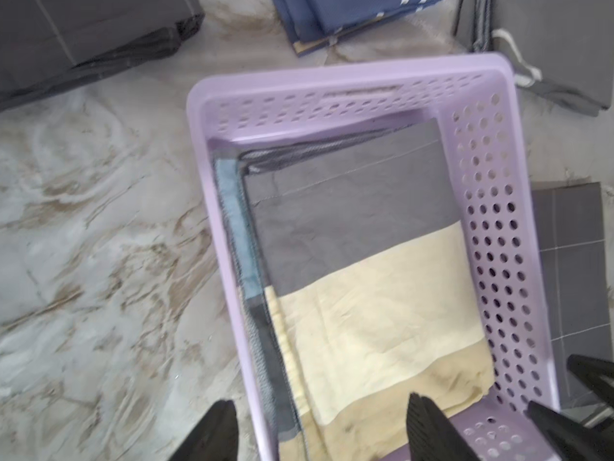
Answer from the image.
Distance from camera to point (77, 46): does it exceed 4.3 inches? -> yes
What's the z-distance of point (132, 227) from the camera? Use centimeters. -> 26.1 centimeters
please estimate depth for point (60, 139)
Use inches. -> 9.7 inches
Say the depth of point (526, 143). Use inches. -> 14.5 inches
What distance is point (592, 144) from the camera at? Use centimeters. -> 39.4 centimeters
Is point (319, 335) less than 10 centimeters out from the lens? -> no
